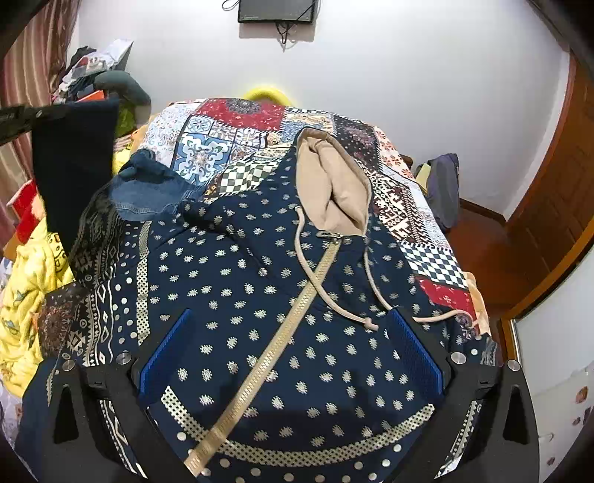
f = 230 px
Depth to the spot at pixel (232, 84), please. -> approximately 41.8 inches
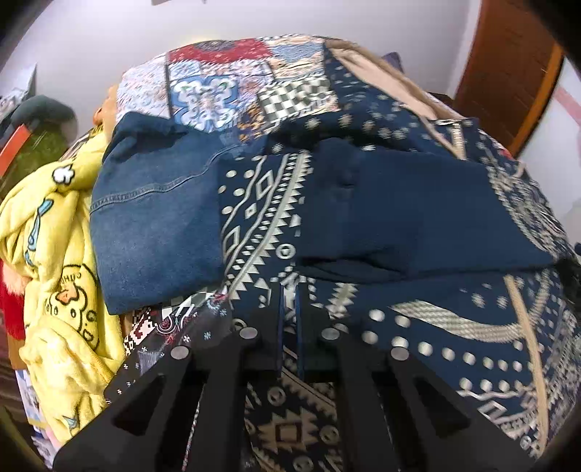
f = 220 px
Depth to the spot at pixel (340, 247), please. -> approximately 5.8 inches
